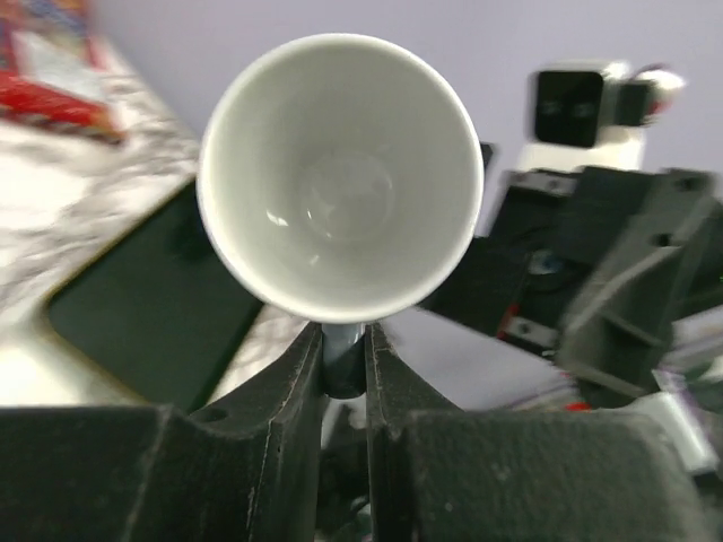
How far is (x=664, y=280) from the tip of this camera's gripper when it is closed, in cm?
13.3

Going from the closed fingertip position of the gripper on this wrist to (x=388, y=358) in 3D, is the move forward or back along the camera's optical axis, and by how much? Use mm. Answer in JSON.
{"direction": "back", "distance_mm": 42}

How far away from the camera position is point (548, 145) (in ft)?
0.85

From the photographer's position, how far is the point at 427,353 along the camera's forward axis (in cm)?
82.6

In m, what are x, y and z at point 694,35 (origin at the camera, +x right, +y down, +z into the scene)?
(0.356, -0.260, 0.473)

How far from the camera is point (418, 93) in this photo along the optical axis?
0.351 ft

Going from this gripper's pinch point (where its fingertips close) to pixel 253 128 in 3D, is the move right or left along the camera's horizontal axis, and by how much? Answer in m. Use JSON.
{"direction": "left", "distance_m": 0.022}

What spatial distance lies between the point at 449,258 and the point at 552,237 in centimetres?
14.4

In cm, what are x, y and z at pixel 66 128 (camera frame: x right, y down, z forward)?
(-32.4, -16.1, 47.5)

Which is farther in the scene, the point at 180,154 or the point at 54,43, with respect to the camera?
the point at 180,154

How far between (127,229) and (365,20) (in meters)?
0.39

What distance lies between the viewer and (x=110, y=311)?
0.42 meters

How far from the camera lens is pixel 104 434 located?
33mm

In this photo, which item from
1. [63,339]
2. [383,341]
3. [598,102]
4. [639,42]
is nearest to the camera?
[383,341]

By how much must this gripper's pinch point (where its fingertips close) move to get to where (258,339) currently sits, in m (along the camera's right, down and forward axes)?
(-0.127, 0.060, 0.405)

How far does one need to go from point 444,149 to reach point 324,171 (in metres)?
0.04

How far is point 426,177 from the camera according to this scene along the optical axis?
0.12 meters

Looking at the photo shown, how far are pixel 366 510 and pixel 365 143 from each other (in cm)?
52.4

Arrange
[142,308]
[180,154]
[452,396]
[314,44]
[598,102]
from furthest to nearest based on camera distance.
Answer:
[452,396], [180,154], [142,308], [598,102], [314,44]

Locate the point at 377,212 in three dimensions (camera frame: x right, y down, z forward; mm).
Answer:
(4, -20, 141)

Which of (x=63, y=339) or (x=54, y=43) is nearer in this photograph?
(x=63, y=339)

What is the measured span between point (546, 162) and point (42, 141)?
0.48 meters

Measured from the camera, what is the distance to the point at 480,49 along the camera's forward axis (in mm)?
537

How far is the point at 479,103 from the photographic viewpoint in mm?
571

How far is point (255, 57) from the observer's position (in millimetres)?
620

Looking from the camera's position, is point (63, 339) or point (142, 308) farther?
point (142, 308)

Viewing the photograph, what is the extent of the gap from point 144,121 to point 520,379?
0.72 meters
